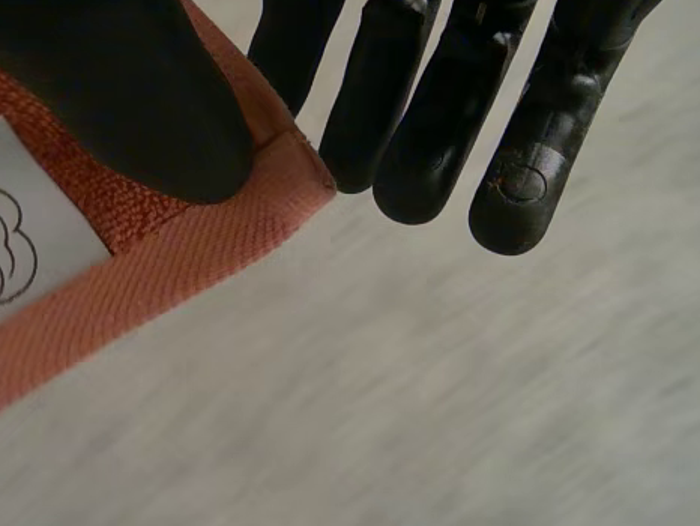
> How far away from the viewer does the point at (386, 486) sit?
0.630 m.
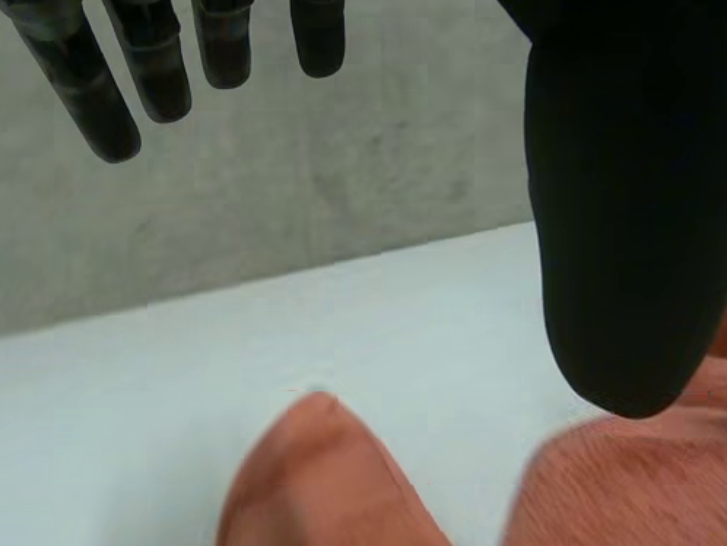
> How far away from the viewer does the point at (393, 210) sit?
0.787 m.
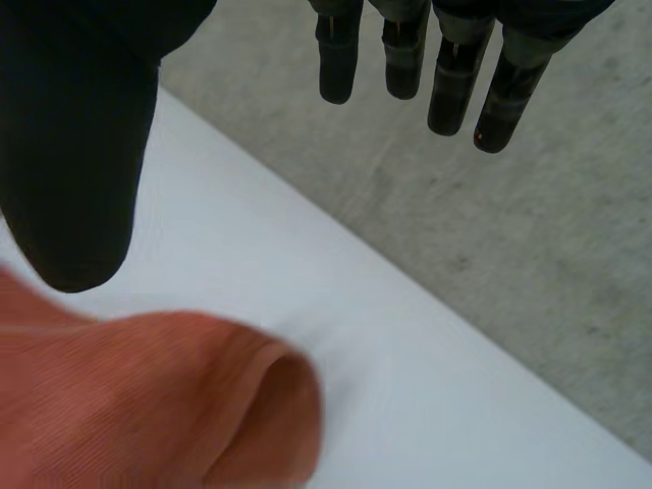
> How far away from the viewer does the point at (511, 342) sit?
0.622 m.
